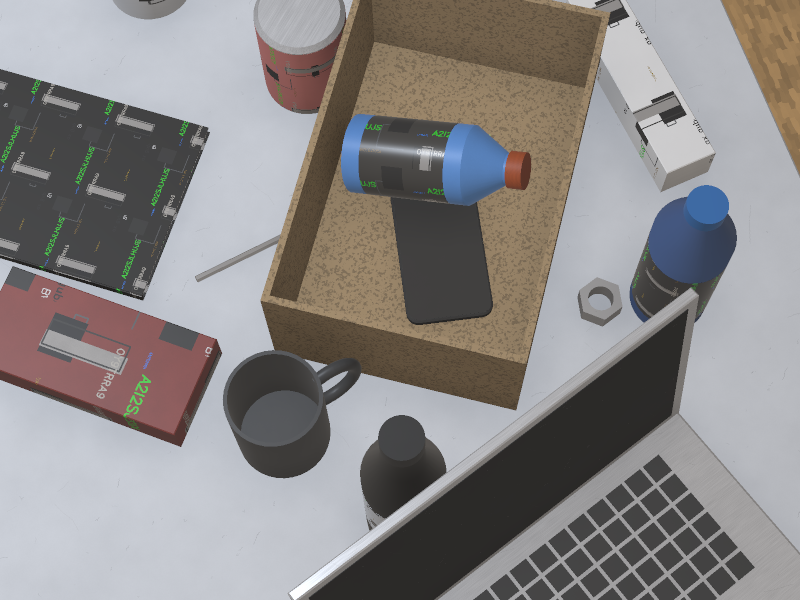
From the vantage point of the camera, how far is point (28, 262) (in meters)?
1.241

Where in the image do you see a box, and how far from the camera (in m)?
(103,356), 1.182 m

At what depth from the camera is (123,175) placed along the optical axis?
126.6 cm

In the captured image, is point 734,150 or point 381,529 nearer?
point 381,529

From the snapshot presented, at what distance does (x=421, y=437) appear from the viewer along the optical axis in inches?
37.63

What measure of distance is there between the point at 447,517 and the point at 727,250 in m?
0.290

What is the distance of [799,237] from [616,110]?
187 mm

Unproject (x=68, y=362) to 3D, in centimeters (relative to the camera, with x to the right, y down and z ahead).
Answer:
(-25.9, 4.9, 118.1)

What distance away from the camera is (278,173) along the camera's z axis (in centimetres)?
127.6

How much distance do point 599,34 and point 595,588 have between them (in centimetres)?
42.8

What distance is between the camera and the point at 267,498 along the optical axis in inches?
46.40

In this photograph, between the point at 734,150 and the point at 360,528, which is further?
the point at 734,150

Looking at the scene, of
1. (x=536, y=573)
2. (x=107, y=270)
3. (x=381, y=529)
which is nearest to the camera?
(x=381, y=529)

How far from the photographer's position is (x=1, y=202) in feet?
4.131

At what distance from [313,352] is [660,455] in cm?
28.3

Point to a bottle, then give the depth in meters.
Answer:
[684,252], 1.092 meters

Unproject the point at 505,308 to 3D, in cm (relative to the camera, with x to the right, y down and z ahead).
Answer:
(8.6, 0.7, 122.8)

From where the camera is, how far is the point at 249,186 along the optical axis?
4.173 feet

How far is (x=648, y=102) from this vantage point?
125.2 cm
